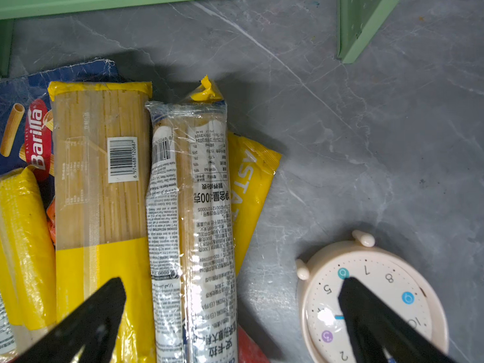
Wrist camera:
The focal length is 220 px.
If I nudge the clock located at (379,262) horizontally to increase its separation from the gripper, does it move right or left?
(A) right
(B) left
(A)

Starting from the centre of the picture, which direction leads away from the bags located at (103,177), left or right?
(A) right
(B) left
(A)

